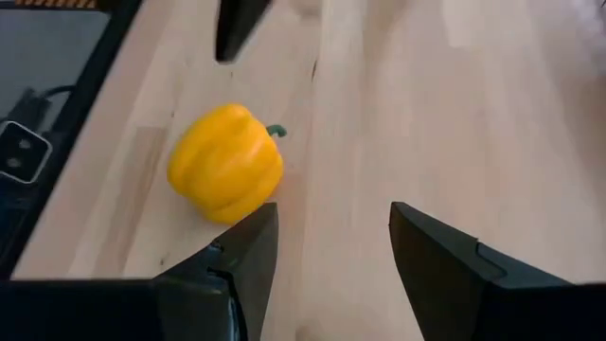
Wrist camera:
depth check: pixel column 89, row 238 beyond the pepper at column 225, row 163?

yep

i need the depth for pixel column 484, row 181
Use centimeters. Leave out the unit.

26.4

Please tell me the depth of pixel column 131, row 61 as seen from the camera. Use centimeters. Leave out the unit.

34.4

